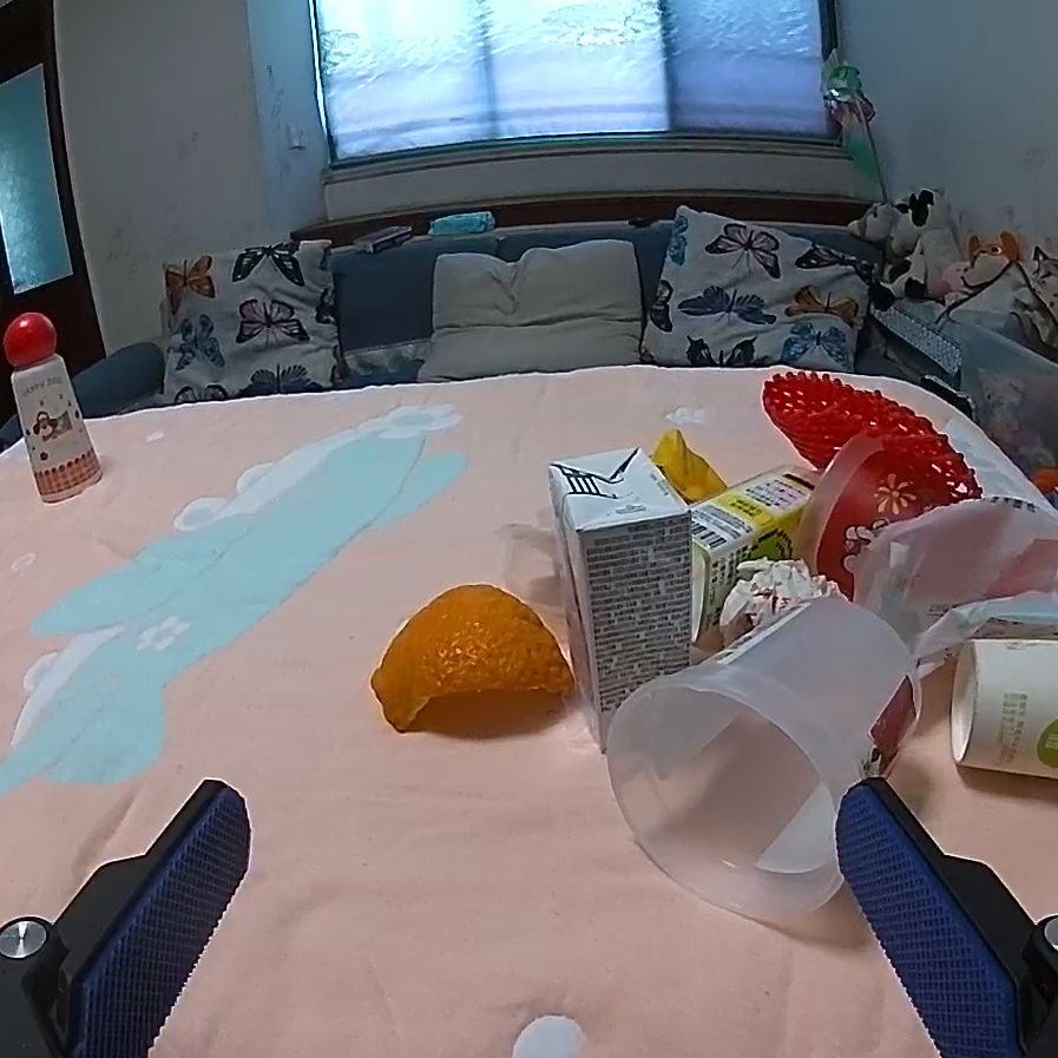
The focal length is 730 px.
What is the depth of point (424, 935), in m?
0.23
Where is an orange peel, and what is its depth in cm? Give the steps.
Location: (473, 659)
Opposite edges: (373, 673), (549, 630)
Span in the image = √((549 − 373)² + (673 − 630)²) = 181 px
Actual span ≈ 8.3 cm
Depth = focal length × actual span ÷ span in the image = 730 × 8.3 ÷ 181 = 33.5 cm
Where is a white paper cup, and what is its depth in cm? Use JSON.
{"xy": [1056, 707], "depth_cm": 22.1}
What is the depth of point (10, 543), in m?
0.54
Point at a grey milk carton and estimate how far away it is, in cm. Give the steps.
Location: (619, 569)
Opposite edges: (572, 600), (692, 582)
Span in the image = √((692 − 572)² + (600 − 582)²) = 121 px
Actual span ≈ 4.4 cm
Depth = focal length × actual span ÷ span in the image = 730 × 4.4 ÷ 121 = 26.5 cm
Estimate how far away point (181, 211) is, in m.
2.00
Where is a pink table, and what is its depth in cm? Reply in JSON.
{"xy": [324, 841], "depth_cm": 26.6}
